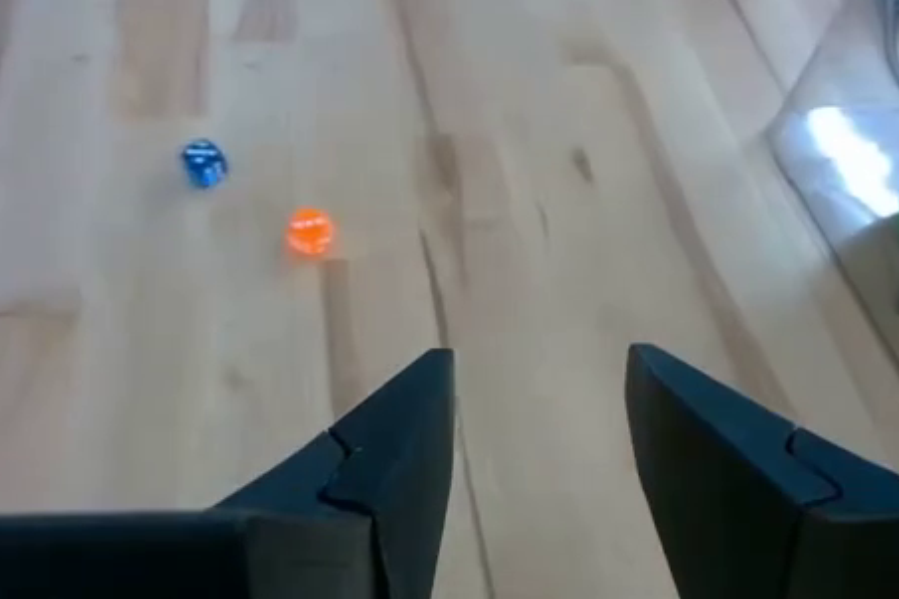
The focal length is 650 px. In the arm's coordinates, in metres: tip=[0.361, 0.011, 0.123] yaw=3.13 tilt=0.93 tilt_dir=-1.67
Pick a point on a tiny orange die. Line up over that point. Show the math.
Tiny orange die: pixel (309, 231)
Going straight down, the gripper lands at: (473, 538)
Error right in the image ≈ -0.069 m
Error up in the image ≈ 0.110 m
Image right, in the arm's axes = (cos(yaw), sin(yaw)) = (cos(3.13), sin(3.13)) = (-1.000, 0.012)
Image up, in the arm's axes = (-sin(yaw), cos(yaw)) = (-0.012, -1.000)
Move = error right × image right + error up × image up = -0.069 × (-1.000, 0.012) + 0.110 × (-0.012, -1.000) = (0.068, -0.111) m
Target = tip + move = (0.361, 0.011) + (0.068, -0.111) = (0.429, -0.100) m
Distance to move = √(0.068² + (-0.111)²) = 0.130 m
Lined up before moving (within 0.02 m)? 0.130 ≥ 0.02, so no
